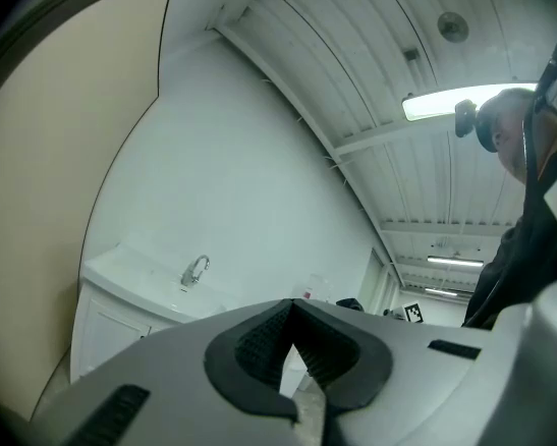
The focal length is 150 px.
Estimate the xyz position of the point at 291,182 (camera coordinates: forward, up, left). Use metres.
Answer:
(1.625, 0.434, -0.139)

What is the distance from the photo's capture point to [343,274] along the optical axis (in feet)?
7.380

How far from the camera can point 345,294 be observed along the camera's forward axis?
2316 millimetres

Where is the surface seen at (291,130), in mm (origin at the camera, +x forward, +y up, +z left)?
(1619, 1059, -139)

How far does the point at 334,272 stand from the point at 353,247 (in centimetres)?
64.2

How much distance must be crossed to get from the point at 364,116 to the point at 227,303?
7.543 ft

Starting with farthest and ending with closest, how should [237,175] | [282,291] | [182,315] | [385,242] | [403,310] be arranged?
[385,242] → [282,291] → [237,175] → [182,315] → [403,310]

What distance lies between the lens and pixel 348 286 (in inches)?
93.02

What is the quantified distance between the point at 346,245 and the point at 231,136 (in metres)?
2.138

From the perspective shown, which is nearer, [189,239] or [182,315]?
[182,315]

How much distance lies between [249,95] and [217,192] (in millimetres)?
1075

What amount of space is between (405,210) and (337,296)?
188.6cm

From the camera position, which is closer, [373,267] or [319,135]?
[319,135]

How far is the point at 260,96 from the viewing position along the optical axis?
1.371 meters

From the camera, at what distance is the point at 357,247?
251.5 cm

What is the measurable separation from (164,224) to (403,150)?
8.226 feet

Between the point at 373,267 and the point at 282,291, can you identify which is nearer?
the point at 282,291

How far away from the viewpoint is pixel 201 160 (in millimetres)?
1102

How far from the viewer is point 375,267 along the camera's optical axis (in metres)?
3.391

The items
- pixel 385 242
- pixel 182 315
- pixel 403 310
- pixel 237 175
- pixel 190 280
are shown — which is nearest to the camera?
pixel 403 310

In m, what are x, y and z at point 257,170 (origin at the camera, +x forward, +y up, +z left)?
(1.386, 0.484, 0.200)

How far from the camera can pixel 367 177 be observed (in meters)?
2.111

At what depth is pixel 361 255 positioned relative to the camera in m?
2.629
